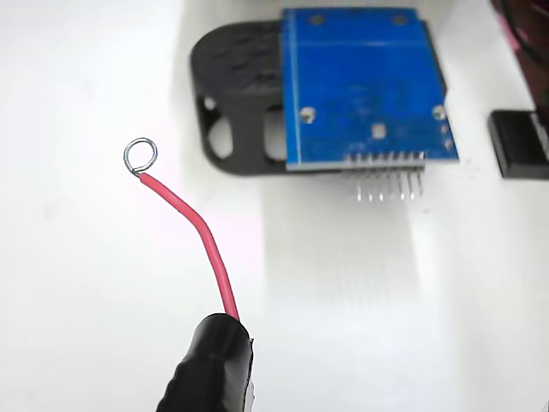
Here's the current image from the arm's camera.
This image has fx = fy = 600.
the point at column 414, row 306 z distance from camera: 33.2 cm
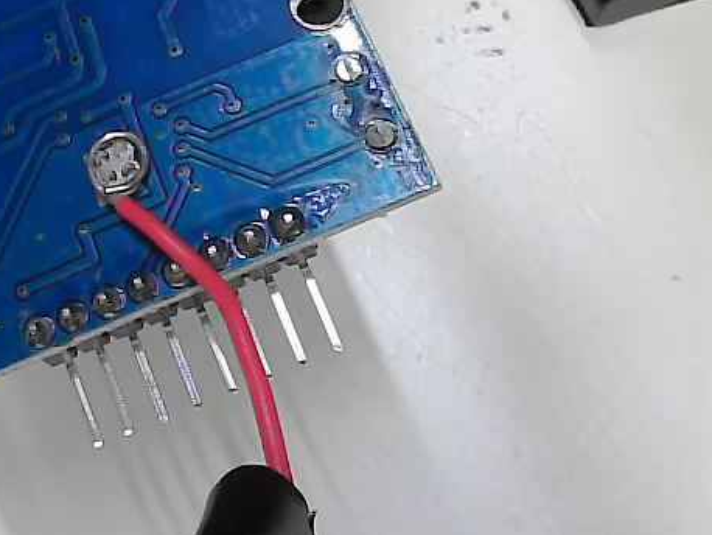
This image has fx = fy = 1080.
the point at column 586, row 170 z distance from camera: 22.3 cm
